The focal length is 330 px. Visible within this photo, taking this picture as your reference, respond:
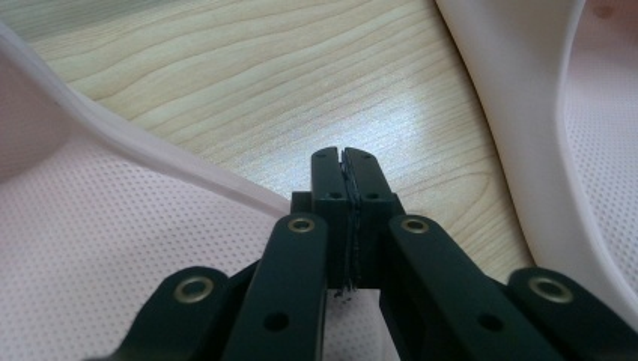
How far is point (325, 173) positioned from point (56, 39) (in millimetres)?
148

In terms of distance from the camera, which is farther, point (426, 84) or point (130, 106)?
point (426, 84)

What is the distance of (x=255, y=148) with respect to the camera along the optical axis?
0.142 meters

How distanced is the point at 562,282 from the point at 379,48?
14.3 centimetres

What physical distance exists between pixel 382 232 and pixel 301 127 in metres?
0.081

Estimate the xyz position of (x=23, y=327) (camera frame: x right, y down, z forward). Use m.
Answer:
(-0.084, 0.042, 0.092)

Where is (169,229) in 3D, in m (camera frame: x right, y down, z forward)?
(-0.049, 0.016, 0.106)

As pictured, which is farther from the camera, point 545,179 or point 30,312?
point 545,179

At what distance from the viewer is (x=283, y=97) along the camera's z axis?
0.154 m

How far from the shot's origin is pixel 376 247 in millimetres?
83

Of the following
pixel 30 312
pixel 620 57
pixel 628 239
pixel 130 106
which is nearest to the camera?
pixel 30 312

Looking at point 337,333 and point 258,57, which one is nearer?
point 337,333

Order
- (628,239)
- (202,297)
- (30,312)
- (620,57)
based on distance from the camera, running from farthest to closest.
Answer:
(620,57) > (628,239) > (30,312) > (202,297)

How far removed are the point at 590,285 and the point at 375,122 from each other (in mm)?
103

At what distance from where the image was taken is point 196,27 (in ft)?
0.532

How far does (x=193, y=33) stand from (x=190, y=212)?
99 mm

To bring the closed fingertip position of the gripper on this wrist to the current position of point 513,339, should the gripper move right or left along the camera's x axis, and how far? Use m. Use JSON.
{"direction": "right", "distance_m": 0.024}

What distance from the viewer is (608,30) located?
171 millimetres

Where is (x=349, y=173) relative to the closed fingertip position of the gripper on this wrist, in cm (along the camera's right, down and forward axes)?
(0.5, 0.3, -1.0)

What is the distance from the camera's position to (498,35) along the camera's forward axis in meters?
0.148

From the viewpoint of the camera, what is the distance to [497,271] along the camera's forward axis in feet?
0.442

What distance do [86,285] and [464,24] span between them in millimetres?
195

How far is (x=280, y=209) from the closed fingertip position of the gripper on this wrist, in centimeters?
2.7

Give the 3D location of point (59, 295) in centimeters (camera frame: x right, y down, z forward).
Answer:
(-7.7, 3.4, 9.6)

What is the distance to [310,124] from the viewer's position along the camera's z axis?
150mm

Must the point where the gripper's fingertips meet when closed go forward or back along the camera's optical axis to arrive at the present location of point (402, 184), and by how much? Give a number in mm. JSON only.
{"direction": "forward", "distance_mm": 36}

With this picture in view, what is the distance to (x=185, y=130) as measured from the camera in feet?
0.463
